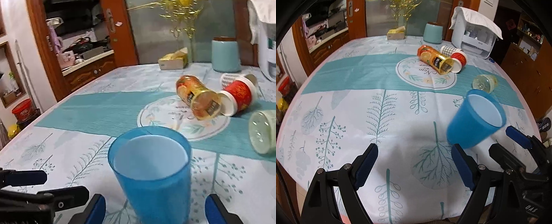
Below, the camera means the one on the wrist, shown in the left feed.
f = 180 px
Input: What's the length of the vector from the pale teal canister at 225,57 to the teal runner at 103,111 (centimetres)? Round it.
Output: 46 cm
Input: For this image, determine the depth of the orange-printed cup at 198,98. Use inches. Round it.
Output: 13 in
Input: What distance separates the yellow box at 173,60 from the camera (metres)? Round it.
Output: 0.69 m
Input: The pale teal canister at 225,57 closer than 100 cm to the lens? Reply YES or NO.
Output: YES
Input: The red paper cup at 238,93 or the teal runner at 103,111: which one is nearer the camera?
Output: The red paper cup
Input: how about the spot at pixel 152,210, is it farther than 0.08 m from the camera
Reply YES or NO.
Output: YES
